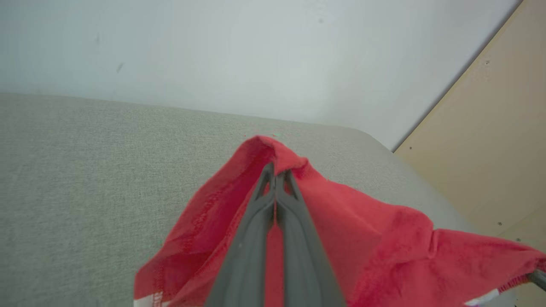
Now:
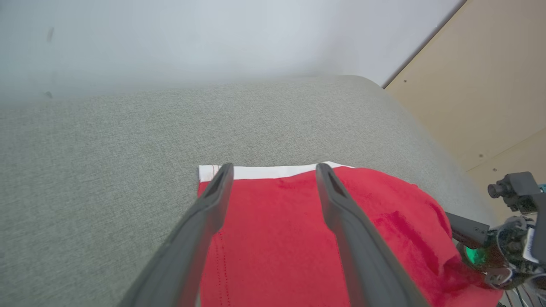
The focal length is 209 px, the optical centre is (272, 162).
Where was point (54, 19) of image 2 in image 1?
[131, 54]
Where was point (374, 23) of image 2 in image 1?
[370, 88]
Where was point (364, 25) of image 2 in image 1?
[361, 89]
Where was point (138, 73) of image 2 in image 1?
[176, 100]
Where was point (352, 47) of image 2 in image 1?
[353, 106]
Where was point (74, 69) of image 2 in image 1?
[133, 89]
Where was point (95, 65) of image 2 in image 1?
[148, 89]
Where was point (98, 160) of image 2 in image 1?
[129, 122]
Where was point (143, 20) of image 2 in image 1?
[187, 64]
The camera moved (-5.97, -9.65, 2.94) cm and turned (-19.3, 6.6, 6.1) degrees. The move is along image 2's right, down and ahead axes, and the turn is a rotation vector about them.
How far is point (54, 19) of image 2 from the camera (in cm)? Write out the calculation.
In image 1: (131, 54)
Lens distortion: too large to triangulate
Depth by eye ≈ 20.2 cm
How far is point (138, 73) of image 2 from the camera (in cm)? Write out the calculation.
In image 1: (176, 100)
Lens distortion: small
Corrected for the turn = (176, 100) rotated by (19.3, -6.6, -6.1) degrees = (112, 19)
Disparity in y = 19 - 73 = -54 px
Pixels from centre = 19 - 162 = -143 px
Depth = (focal length × move down - pixels from centre × move ahead) / disparity = (209 × (-9.65) - (-143) × 2.94) / (-54) = (-2016.85 - (-420.42)) / (-54) = -1596.43 / (-54) = 29.6 cm
